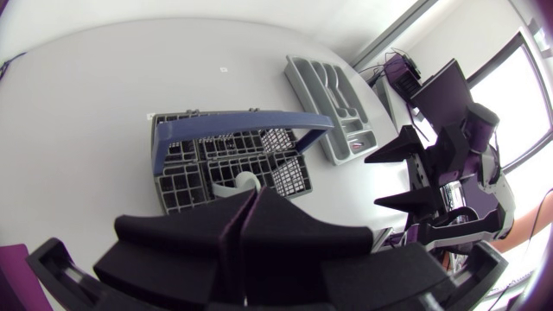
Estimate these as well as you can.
- Distance from camera to the spot at (x=138, y=33): does it exceed 0.28 m?
- yep
- How far away does the spot at (x=359, y=116) sit from the point where this was shot?
- 0.668 m
- Give the depth of the spot at (x=352, y=172) relative to the camera.
- 0.548 m
- Need depth of the spot at (x=147, y=137) from the camera.
- 0.322 m
- Tell which is farther away: the spot at (x=129, y=153) or the spot at (x=276, y=124).
- the spot at (x=129, y=153)
- Give me the range from the camera to the spot at (x=270, y=34).
- 0.690 m
- What's the straight distance from the spot at (x=270, y=34) over to the spot at (x=147, y=137)?
- 0.604 m
